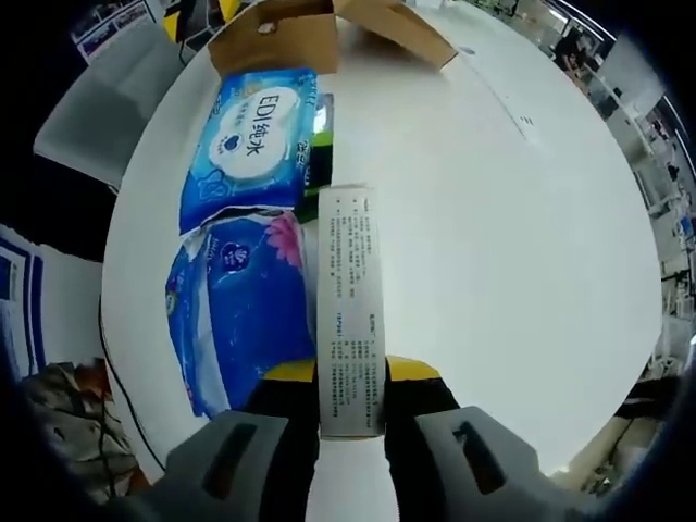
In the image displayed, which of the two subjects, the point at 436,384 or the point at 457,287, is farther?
the point at 457,287

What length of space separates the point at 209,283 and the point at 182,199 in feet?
0.321

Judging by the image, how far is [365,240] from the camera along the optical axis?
0.347 feet

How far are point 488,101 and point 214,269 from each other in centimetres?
35.3

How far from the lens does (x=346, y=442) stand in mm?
129

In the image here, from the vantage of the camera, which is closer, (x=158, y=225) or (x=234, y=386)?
(x=234, y=386)

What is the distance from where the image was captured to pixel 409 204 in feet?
0.567

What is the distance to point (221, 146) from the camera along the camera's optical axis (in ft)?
0.505

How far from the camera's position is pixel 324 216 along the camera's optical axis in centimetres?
11.0

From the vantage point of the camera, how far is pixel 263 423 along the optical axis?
53 mm

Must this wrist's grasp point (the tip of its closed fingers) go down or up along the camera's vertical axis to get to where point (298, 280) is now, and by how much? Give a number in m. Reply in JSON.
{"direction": "up", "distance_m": 0.043}

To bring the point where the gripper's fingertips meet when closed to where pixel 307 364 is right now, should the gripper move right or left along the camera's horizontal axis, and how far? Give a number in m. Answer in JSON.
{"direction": "left", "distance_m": 0.030}

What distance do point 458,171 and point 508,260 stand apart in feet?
0.297

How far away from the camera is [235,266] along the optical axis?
0.351 ft

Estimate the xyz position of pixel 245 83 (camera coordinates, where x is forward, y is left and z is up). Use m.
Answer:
(0.168, 0.108, 0.180)

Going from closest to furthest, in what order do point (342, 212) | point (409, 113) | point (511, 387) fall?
point (342, 212)
point (511, 387)
point (409, 113)

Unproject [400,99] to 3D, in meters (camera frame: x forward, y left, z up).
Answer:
(0.207, -0.057, 0.176)

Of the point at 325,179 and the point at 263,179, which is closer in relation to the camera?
the point at 263,179

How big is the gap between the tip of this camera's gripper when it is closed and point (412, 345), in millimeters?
38

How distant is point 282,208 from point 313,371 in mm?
96

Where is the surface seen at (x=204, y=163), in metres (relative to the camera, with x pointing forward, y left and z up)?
(0.152, 0.120, 0.078)

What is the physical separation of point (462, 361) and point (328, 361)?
11.3 cm

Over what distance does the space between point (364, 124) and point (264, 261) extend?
0.166m

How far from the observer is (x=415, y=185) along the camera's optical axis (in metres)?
0.177

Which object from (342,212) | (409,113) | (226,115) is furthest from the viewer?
(409,113)

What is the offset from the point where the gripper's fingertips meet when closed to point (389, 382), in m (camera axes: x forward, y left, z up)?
(-0.047, -0.005, 0.006)

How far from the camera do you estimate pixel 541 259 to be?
0.158 meters
